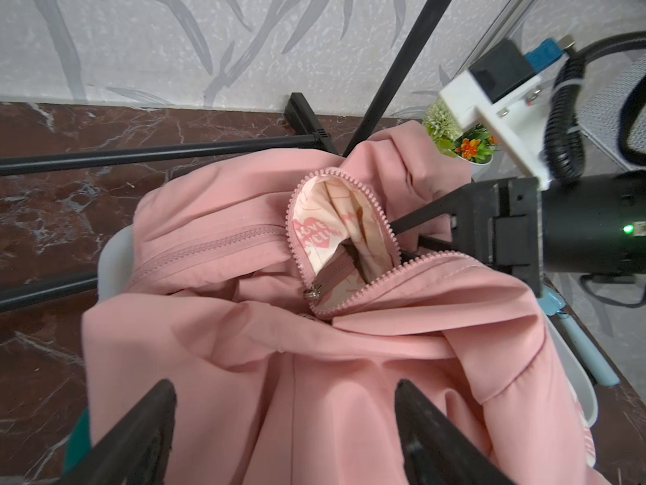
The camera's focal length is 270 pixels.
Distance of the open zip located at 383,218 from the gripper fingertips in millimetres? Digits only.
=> 135
